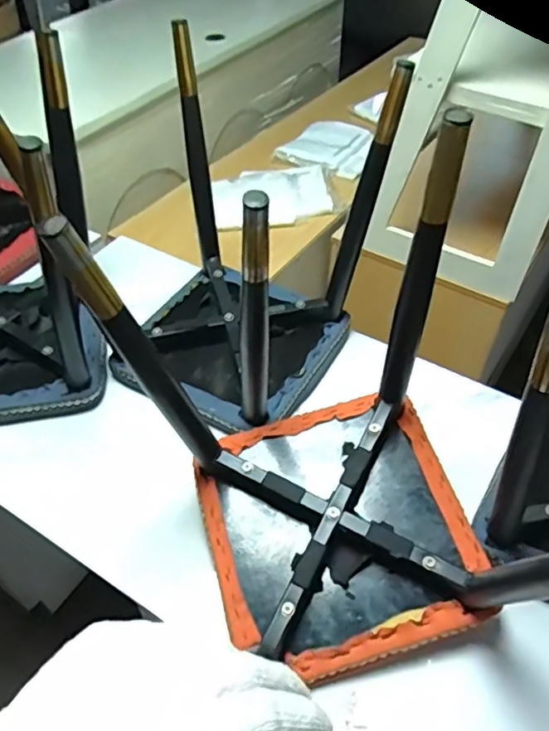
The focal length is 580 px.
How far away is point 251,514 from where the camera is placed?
706 millimetres

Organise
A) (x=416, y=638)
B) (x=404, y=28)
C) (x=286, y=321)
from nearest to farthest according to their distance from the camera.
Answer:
(x=416, y=638) < (x=286, y=321) < (x=404, y=28)

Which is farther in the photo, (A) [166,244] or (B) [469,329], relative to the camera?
(A) [166,244]

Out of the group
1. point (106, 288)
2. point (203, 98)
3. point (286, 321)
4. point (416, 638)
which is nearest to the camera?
point (106, 288)

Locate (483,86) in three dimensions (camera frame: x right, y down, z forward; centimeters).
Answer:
(33.4, -44.5, 92.5)

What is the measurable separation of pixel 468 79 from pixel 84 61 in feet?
4.614

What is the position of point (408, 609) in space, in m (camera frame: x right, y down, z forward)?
(0.147, 0.268, 0.637)

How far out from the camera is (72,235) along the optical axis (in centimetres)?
43.0

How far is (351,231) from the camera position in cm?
83.6

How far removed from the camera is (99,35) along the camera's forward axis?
1.811 meters

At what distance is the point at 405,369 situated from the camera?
0.675 m

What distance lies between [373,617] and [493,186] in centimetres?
118.1

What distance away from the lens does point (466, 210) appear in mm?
1518

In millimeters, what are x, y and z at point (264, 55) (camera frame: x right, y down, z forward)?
(-26, -856, 1597)

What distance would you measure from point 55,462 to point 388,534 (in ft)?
1.939

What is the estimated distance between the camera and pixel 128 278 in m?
1.097

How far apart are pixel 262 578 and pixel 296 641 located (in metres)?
0.075

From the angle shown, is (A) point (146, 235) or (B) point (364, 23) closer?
(A) point (146, 235)

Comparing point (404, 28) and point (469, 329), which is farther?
point (404, 28)

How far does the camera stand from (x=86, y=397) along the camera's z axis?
85.2 cm

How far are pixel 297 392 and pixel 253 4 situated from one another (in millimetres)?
1899

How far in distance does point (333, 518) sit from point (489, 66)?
0.737 meters

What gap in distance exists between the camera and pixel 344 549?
0.665m
